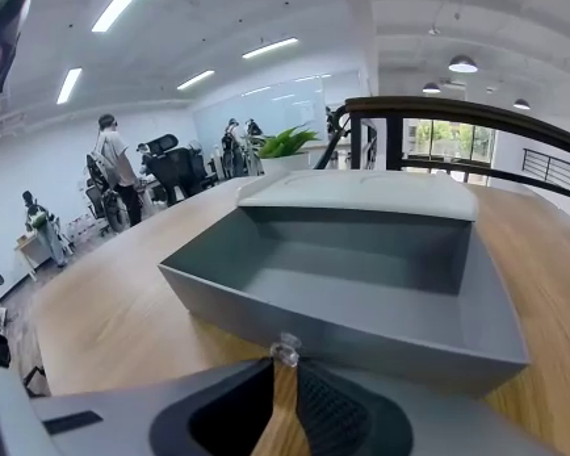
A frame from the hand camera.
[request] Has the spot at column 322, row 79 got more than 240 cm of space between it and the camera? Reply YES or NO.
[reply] YES
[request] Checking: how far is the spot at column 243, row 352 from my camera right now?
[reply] Looks like 13 cm.
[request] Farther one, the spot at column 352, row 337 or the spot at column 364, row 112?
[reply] Probably the spot at column 364, row 112.
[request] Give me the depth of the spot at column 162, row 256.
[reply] The spot at column 162, row 256 sits about 29 cm away.
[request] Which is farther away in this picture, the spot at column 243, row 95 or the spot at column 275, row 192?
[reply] I think the spot at column 243, row 95.
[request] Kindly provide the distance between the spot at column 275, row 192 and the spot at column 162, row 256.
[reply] It comes to 22 cm.
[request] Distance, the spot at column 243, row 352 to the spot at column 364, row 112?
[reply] 84 cm
